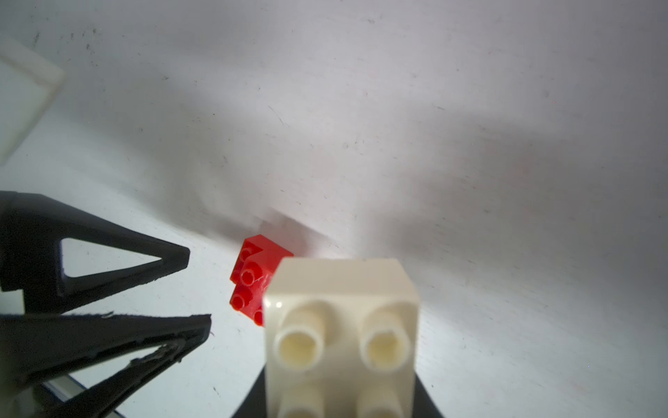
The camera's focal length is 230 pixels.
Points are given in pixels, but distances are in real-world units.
dist the point at (358, 169) to the point at (587, 154)? No need to be exact.
13 cm
How far into the scene is the point at (526, 399), counting from the camera? No need to be exact.
15 cm
Can you tell how far the point at (445, 308) is from the camera? No need to be exact.
15 cm
Depth estimate for the point at (327, 64), please. No need to be exact.
16 cm
Quick check: how far is the point at (327, 64) from the point at (526, 399)? No need to be exact.
24 cm
Checking: how far is the point at (566, 345) from my camera right now? No need to be exact.
14 cm
Estimate the distance from the camera to the point at (587, 154). No need to be exact.
13 cm
